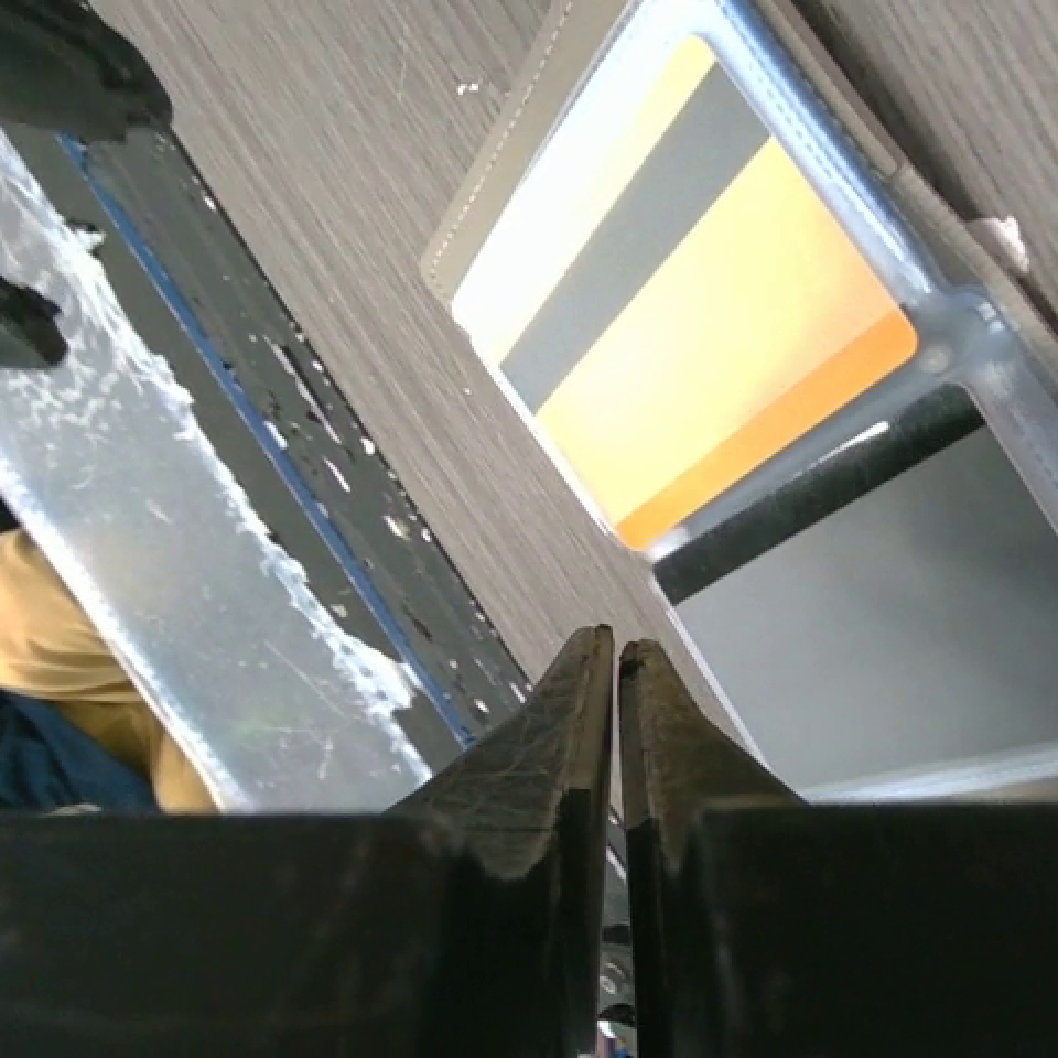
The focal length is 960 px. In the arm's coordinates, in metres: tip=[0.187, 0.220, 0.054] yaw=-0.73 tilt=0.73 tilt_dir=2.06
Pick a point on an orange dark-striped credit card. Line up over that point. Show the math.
Orange dark-striped credit card: at (746, 331)
Spot straight below the gripper: (742, 550)
Offset right in the image ≈ -0.003 m
Offset up in the image ≈ 0.042 m
Image right, in the arm's axes = (cos(yaw), sin(yaw)) = (cos(-0.73), sin(-0.73)) = (0.745, -0.667)
Image up, in the arm's axes = (-sin(yaw), cos(yaw)) = (0.667, 0.745)
Move = offset right · image right + offset up · image up = -0.003 · (0.745, -0.667) + 0.042 · (0.667, 0.745) = (0.026, 0.033) m
New position = tip + move = (0.187, 0.220) + (0.026, 0.033) = (0.213, 0.253) m
Distance to move = √(0.026² + 0.033²) = 0.042 m
Lined up to begin with (within 0.02 m)? 0.042 ≥ 0.02, so no
